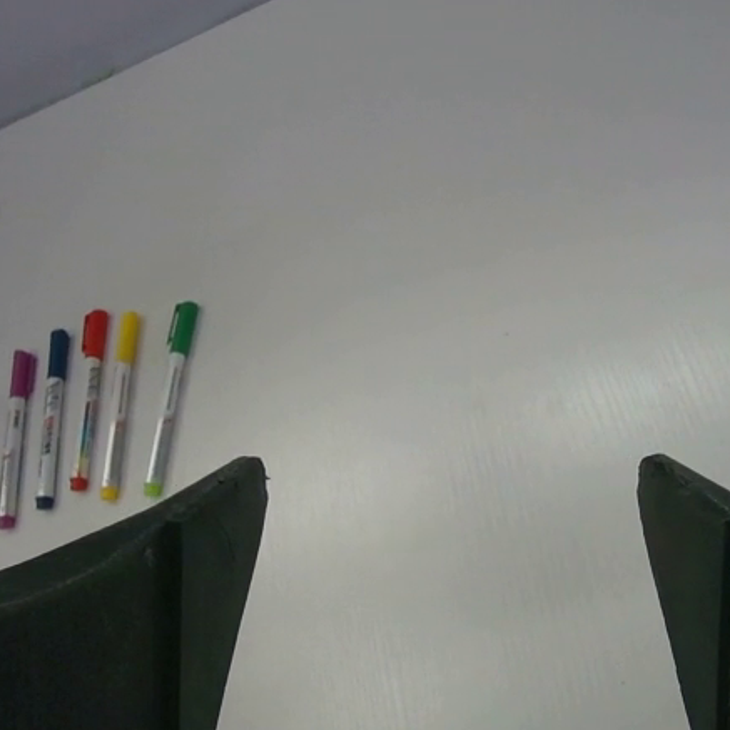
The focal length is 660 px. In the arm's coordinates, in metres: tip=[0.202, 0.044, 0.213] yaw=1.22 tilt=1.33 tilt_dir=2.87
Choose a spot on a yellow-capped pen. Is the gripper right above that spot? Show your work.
Yellow-capped pen: pixel (131, 321)
Going straight down, the gripper lands at: (582, 593)
Offset right in the image: about -0.309 m
Offset up in the image: about 0.205 m
Image right, in the arm's axes = (cos(yaw), sin(yaw)) = (cos(1.22), sin(1.22)) = (0.344, 0.939)
Image up, in the arm's axes = (-sin(yaw), cos(yaw)) = (-0.939, 0.344)
Move = offset right * image right + offset up * image up = -0.309 * (0.344, 0.939) + 0.205 * (-0.939, 0.344) = (-0.299, -0.220) m
Target = tip + move = (0.202, 0.044) + (-0.299, -0.220) = (-0.097, -0.176) m
Distance to move = sqrt((-0.299)^2 + (-0.220)^2) = 0.371 m
Lined up (within 0.02 m)? 0.371 >= 0.02, so no
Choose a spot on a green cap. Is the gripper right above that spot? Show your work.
Green cap: pixel (186, 313)
Going straight down, the gripper lands at: (582, 593)
Offset right in the image: about -0.259 m
Offset up in the image: about 0.202 m
Image right, in the arm's axes = (cos(yaw), sin(yaw)) = (cos(1.22), sin(1.22)) = (0.344, 0.939)
Image up, in the arm's axes = (-sin(yaw), cos(yaw)) = (-0.939, 0.344)
Move = offset right * image right + offset up * image up = -0.259 * (0.344, 0.939) + 0.202 * (-0.939, 0.344) = (-0.279, -0.174) m
Target = tip + move = (0.202, 0.044) + (-0.279, -0.174) = (-0.077, -0.130) m
Distance to move = sqrt((-0.279)^2 + (-0.174)^2) = 0.329 m
Lined up (within 0.02 m)? 0.329 >= 0.02, so no
